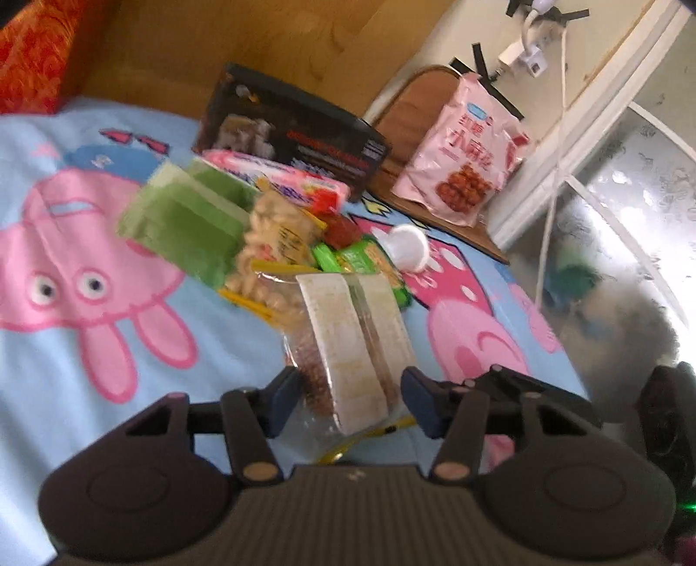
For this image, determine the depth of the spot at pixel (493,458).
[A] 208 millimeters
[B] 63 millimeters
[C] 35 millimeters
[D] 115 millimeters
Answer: A
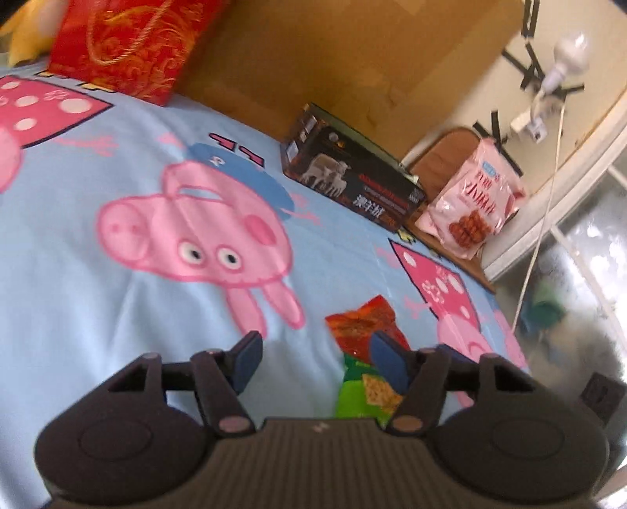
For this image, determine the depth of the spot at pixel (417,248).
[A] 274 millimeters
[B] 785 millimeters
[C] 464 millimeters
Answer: C
